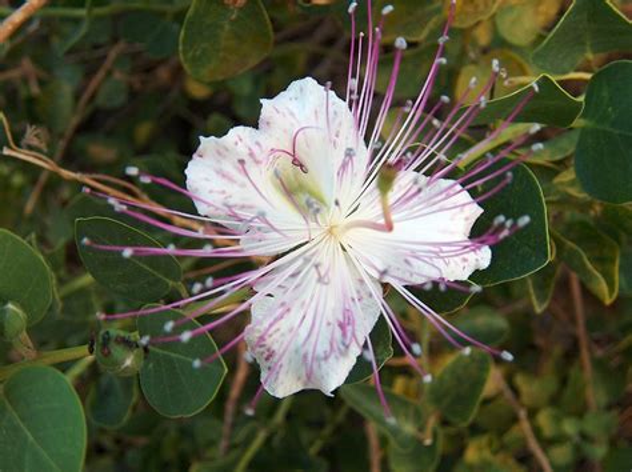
What would you say the width of the white petal @ (312, 327) is? Answer in inches. Answer in JSON. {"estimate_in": 1.0}
The brown branch @ (75, 120) width? Answer in inches. Answer in JSON. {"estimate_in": 0.1}
Which is closer to where the photo was taken from, the plant stem @ (583, 340) or the white petal @ (312, 327)? Answer in JSON. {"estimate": "white petal"}
Which object lies further away from the lens, the brown branch @ (75, 120) or the green seed pod @ (119, 352)? Answer in JSON. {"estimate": "brown branch"}
In three-dimensional space, how far apart are the plant stem @ (583, 340) and the green seed pod @ (119, 352)? Answer in inches. Answer in JSON. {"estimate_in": 5.7}
